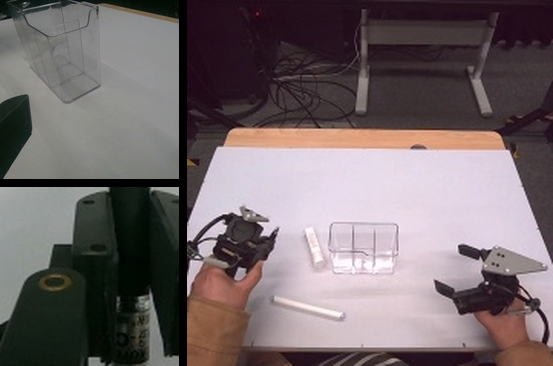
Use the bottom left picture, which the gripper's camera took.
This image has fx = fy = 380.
Work out how far point (44, 293) is from the pen at (131, 189). I need it in inches. A rough figure will do. Don't use digits.
=> two inches
How far from the camera would you say point (47, 238) is? I need it in inches. A rough figure will do. Don't use digits.
=> seven inches
For the pen at (131, 189) and point (33, 224), whose distance to the camera is larger?
=> point (33, 224)
Tell me if point (35, 342) is nearer to the camera than 1.5 inches. Yes or no?
=> no
ok so point (21, 201) and point (44, 293), which one is further away from the camera in this shot
=> point (21, 201)
Tell me the distance between point (35, 342) and point (47, 238). I need it in inches. A rough figure will do. Don't use digits.
=> four inches
